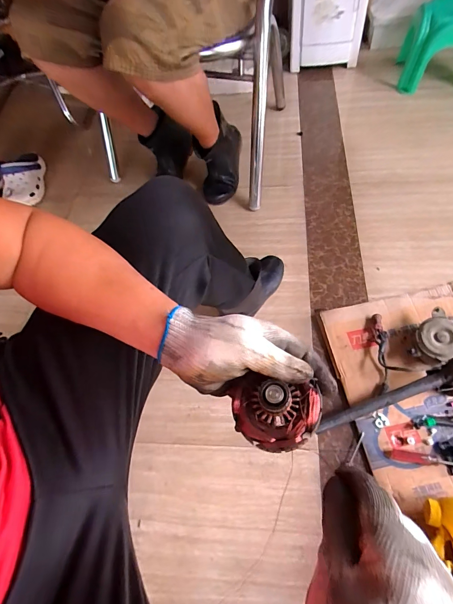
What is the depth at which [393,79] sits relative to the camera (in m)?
1.383

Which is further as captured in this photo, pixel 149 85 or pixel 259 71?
pixel 259 71

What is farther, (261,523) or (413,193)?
(413,193)

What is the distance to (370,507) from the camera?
18.4 cm

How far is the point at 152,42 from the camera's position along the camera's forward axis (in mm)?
588

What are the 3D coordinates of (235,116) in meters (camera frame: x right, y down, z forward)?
(0.043, -0.751, 1.291)

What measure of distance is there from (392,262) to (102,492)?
2.858ft

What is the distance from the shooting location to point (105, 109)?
85.2 cm

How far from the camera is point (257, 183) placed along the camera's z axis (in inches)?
43.53

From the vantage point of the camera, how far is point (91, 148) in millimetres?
1400

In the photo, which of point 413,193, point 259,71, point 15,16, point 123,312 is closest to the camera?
point 123,312

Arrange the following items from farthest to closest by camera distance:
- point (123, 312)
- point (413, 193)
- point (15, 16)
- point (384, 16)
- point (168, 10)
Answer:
point (384, 16)
point (413, 193)
point (15, 16)
point (168, 10)
point (123, 312)

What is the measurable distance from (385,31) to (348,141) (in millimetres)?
889

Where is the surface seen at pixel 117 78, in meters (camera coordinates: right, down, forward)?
(-0.250, -0.521, 0.759)

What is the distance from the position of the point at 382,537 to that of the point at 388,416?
59.2 cm

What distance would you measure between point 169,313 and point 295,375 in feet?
0.410

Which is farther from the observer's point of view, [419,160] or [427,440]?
[419,160]

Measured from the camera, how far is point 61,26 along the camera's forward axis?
0.644 m

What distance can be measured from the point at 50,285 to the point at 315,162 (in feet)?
3.503

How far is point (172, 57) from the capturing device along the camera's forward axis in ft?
1.968

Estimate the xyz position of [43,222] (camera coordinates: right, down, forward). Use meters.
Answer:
(-0.184, -0.081, 0.339)

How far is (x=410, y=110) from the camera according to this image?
1.298 meters

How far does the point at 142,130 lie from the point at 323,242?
616mm
